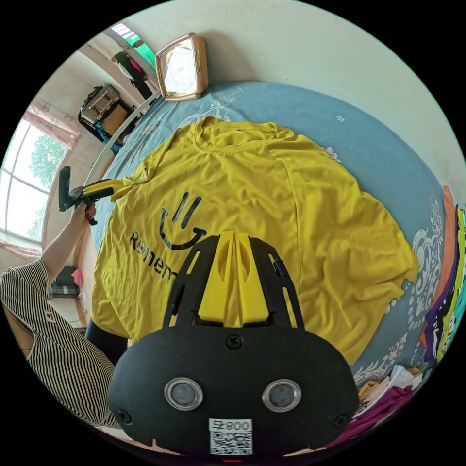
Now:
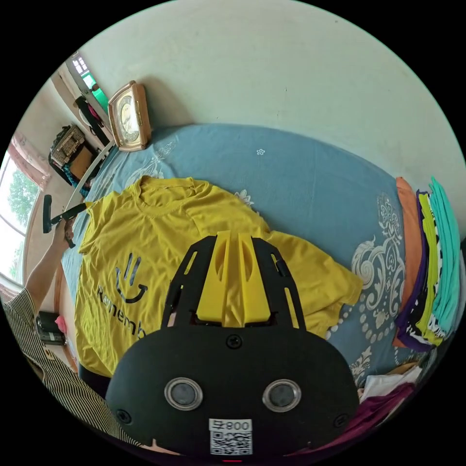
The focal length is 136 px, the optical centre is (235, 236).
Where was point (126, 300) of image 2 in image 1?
[173, 246]
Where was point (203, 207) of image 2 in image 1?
[291, 150]
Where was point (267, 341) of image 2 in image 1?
on the gripper
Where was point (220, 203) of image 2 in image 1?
[309, 151]
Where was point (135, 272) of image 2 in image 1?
[191, 213]
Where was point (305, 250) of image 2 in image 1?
[386, 218]
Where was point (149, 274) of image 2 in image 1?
[212, 216]
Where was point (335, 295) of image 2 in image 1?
[405, 266]
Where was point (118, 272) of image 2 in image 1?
[164, 214]
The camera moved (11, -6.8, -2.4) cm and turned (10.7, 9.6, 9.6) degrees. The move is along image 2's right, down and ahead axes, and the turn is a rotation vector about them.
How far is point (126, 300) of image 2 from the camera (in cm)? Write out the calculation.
In image 1: (173, 246)
Lens distortion: too large to triangulate
Depth: about 25.9 cm
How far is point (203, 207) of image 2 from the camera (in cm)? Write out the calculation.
In image 1: (291, 150)
Lens distortion: too large to triangulate
Depth: about 28.7 cm
